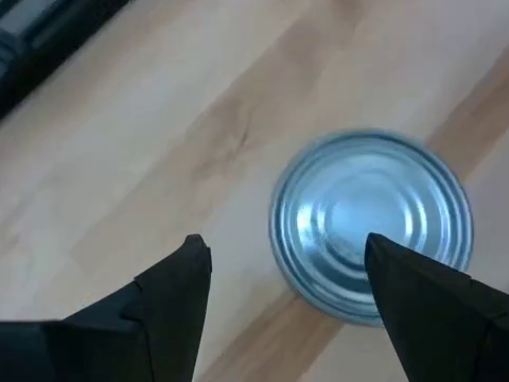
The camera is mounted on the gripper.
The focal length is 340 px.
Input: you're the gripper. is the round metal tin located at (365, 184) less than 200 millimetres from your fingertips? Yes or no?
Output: Yes.
